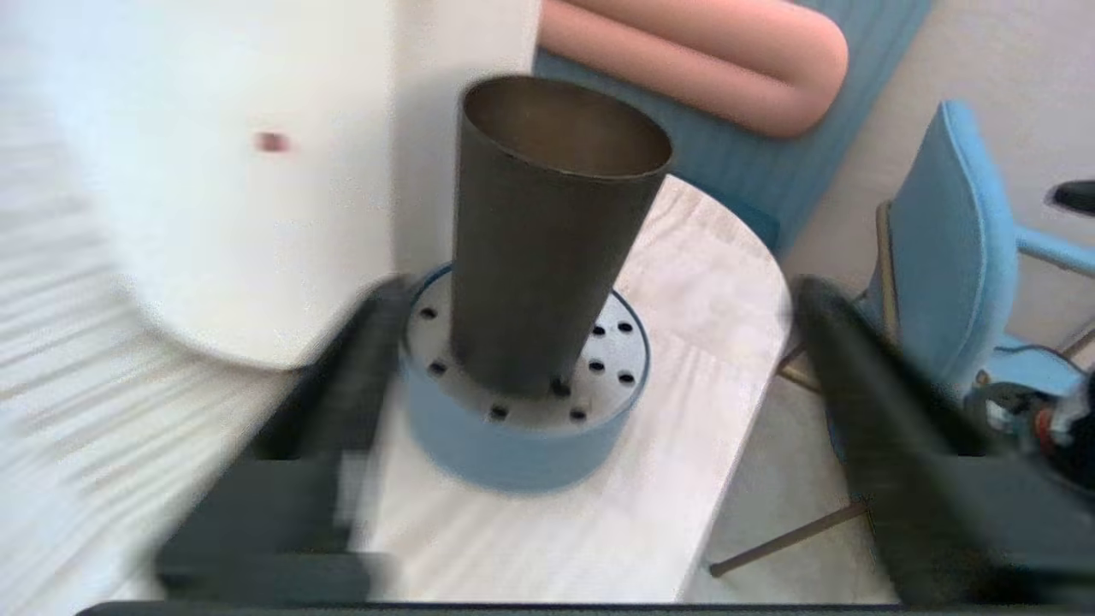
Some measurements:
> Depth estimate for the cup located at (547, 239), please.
Looks like 7.5 inches.
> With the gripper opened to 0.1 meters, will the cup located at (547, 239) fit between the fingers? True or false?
true
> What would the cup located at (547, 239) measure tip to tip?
I'd say 5.2 inches.
